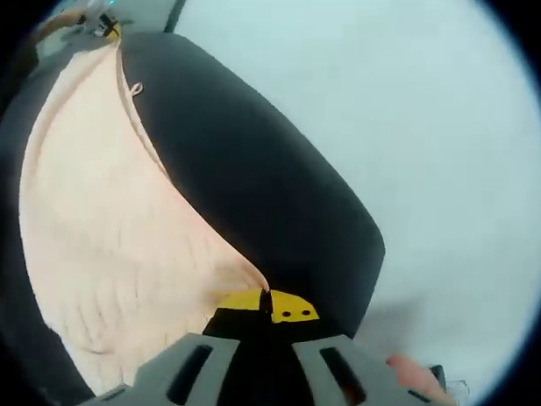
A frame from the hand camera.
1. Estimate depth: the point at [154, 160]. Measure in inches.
The camera is 6.4 inches from the point at [154, 160].
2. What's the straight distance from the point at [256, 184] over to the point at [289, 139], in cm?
It comes to 15.8 centimeters.
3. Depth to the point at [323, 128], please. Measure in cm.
35.6 centimeters.
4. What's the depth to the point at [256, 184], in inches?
About 8.9 inches from the camera.
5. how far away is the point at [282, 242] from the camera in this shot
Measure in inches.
7.8 inches, roughly.
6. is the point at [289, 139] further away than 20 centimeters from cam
Yes
